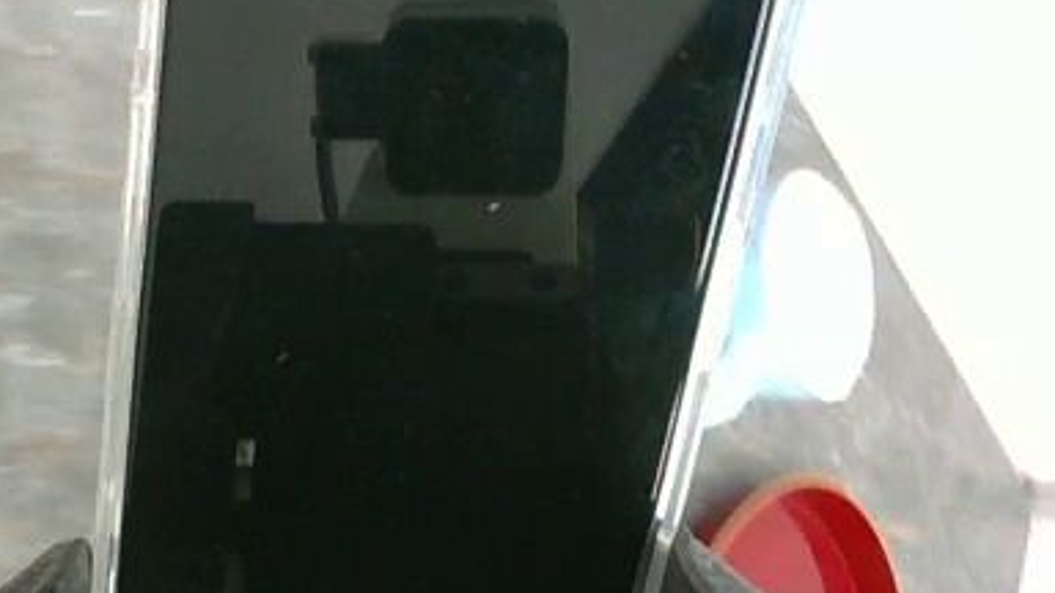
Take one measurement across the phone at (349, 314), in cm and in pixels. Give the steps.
Real span ≈ 7.2 cm
Opposite edges: (119, 295), (719, 347)
Span in the image = √((719 − 119)² + (347 − 295)²) = 602 px
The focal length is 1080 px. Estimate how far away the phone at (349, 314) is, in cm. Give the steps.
Distance from the camera = focal length × real span ÷ span in the image = 1080 × 7.2 ÷ 602 = 12.9 cm
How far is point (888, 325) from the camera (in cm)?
73.0
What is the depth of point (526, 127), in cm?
12.2
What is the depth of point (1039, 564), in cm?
95.9
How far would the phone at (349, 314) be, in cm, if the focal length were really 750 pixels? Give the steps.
Distance from the camera = focal length × real span ÷ span in the image = 750 × 7.2 ÷ 602 = 9.0 cm
